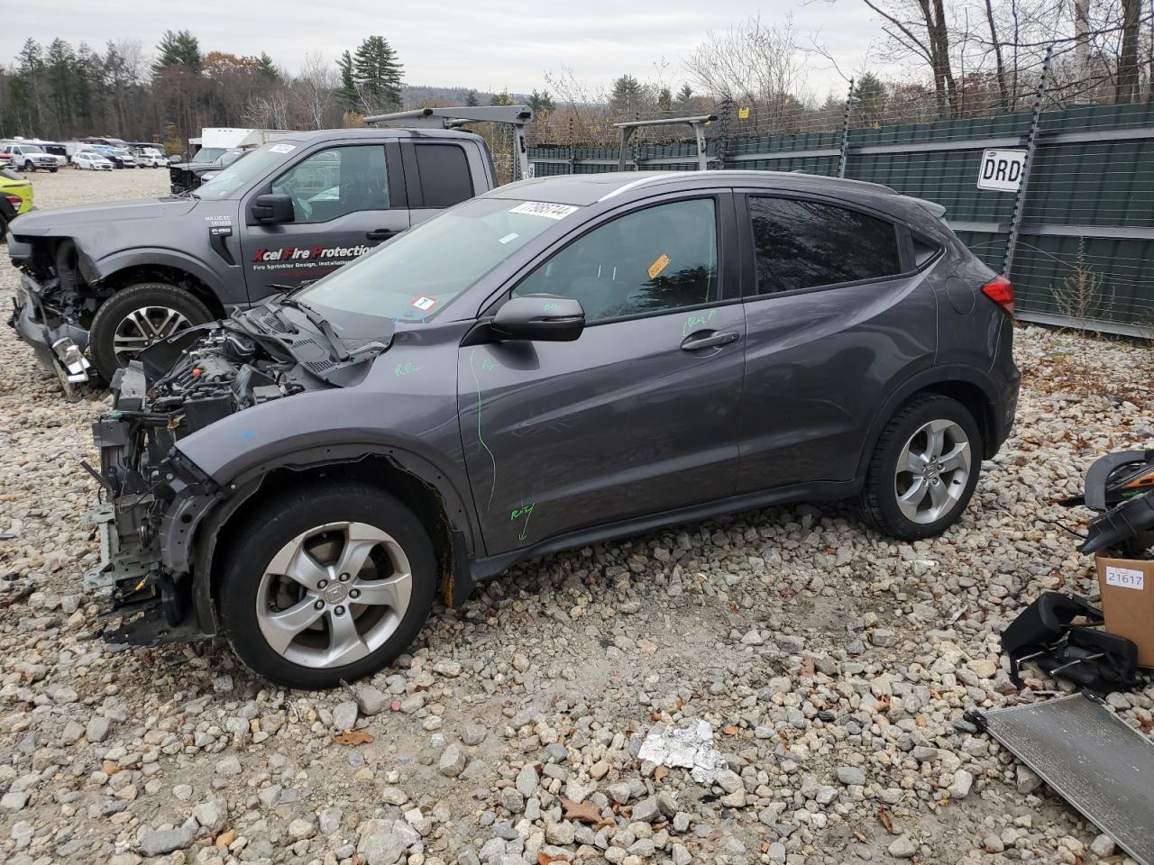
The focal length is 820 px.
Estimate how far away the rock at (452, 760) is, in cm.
275.0
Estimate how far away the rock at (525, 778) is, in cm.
268.0
